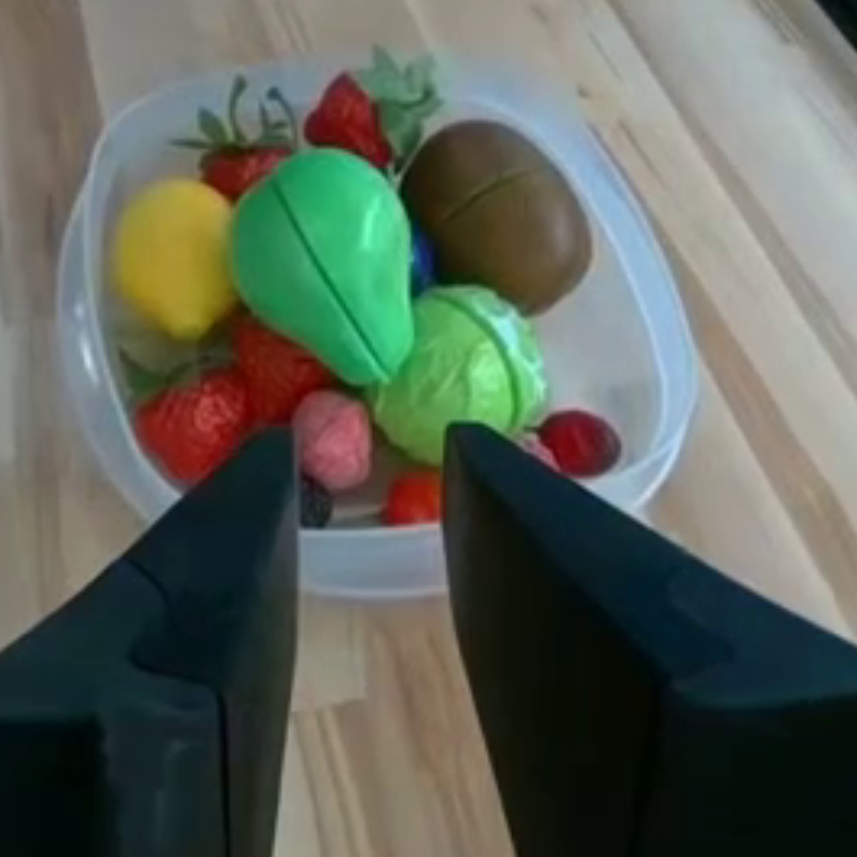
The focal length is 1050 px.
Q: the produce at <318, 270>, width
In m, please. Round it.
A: about 0.06 meters
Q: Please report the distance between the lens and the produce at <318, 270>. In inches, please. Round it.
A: about 11 inches
